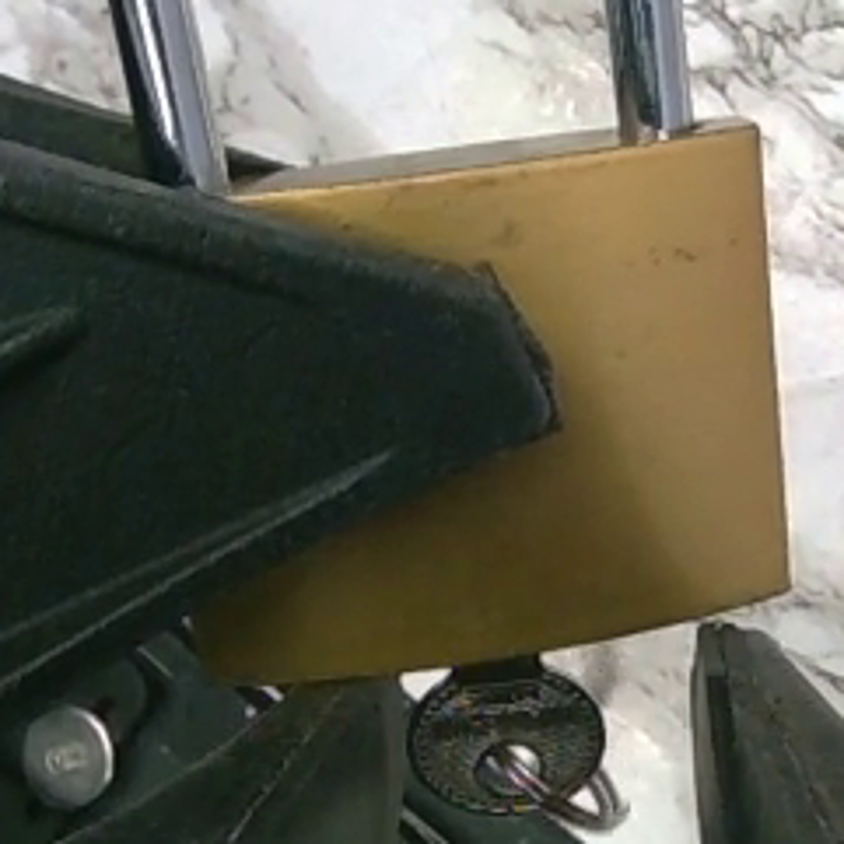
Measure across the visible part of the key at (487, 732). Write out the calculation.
Physical size ≈ 1.9 cm
Opposite edges: (410, 722), (604, 748)
Apparent size = √((604 − 410)² + (748 − 722)²) = 196 px
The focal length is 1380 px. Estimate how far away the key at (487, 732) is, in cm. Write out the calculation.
Depth = focal length × physical size / apparent size = 1380 × 1.9 / 196 = 13.4 cm
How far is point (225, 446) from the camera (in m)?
0.106
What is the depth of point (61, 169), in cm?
9.7
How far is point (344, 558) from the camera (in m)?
0.120
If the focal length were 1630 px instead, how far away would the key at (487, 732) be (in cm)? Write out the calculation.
Depth = focal length × physical size / apparent size = 1630 × 1.9 / 196 = 15.8 cm
